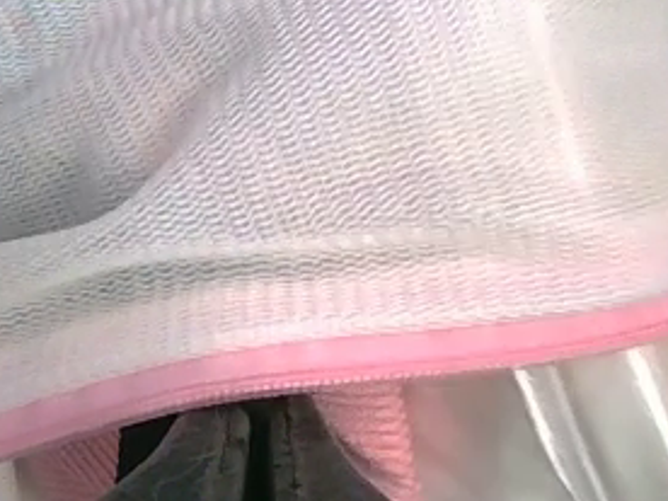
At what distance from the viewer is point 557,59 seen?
125mm

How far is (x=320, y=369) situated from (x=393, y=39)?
0.129 ft

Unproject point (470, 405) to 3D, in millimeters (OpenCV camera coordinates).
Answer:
(20, 23, 153)

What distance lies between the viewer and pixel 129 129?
13.1 centimetres

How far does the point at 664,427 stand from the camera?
0.454ft

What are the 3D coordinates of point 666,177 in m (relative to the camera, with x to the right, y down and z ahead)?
(0.040, -0.009, 0.130)

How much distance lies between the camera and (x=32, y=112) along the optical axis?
0.138 m

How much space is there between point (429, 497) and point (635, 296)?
0.176 feet

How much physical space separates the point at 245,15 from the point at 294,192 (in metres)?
0.024

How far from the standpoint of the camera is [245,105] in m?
0.125

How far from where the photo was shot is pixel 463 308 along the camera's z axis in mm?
119

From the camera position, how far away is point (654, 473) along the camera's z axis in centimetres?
14.1

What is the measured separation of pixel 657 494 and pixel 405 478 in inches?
1.35

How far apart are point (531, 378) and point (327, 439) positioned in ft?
0.136

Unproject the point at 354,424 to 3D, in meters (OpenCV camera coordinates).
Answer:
(0.003, 0.024, 0.143)

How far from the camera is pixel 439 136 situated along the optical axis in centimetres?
12.3

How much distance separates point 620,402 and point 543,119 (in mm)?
41

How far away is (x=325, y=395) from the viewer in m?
0.137
